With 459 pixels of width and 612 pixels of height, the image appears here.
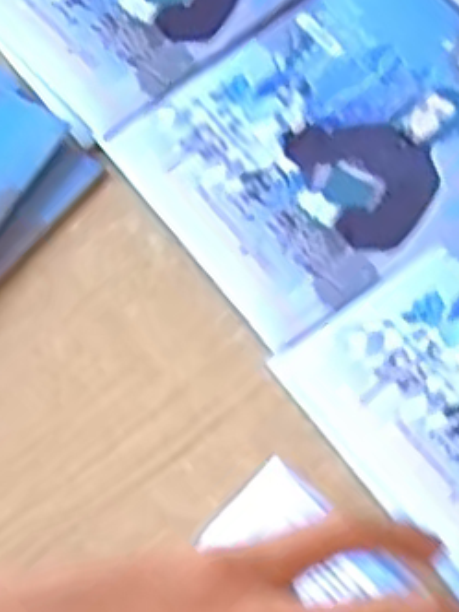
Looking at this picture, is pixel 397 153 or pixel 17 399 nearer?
pixel 17 399

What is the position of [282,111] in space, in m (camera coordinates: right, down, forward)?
(0.019, -0.071, 0.405)

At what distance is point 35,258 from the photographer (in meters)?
0.379

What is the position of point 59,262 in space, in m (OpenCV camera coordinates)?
(-0.061, -0.016, 0.381)

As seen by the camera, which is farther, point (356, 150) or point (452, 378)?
point (356, 150)

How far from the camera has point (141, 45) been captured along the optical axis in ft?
1.346

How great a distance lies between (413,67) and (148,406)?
0.535 feet

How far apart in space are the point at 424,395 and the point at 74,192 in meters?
0.145

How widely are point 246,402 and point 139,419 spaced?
0.123ft

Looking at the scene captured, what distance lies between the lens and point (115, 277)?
0.380 meters

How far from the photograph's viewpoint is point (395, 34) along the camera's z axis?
1.381ft

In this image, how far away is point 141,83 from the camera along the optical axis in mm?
405

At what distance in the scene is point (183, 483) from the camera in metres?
0.352

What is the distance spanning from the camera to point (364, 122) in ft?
1.328

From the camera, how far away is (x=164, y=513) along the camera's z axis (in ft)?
1.139

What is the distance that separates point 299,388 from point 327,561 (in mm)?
86

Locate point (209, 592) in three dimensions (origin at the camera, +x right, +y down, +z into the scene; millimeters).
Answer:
(-5, 72, 258)

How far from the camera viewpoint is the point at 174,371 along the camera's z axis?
1.208 feet

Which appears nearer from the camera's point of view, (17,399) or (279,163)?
(17,399)

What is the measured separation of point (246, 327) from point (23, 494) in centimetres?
9.8

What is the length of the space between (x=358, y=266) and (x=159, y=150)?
0.275ft
